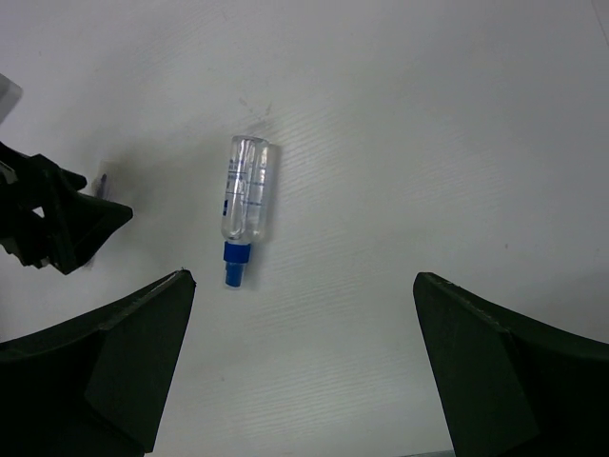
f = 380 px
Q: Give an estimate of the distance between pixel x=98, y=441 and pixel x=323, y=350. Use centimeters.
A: 25.2 cm
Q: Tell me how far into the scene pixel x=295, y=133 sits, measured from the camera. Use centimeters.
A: 32.3 cm
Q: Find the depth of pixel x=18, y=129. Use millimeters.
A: 422 mm
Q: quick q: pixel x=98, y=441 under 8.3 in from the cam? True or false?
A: True
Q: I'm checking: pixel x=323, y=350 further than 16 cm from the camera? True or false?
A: True
